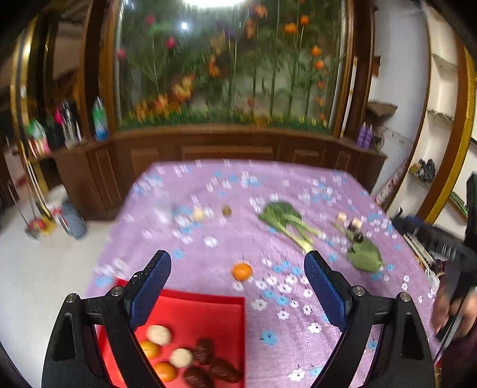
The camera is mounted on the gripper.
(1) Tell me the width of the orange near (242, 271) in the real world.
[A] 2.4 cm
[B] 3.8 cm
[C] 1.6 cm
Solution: [B]
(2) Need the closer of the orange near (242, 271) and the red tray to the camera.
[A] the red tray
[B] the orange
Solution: [A]
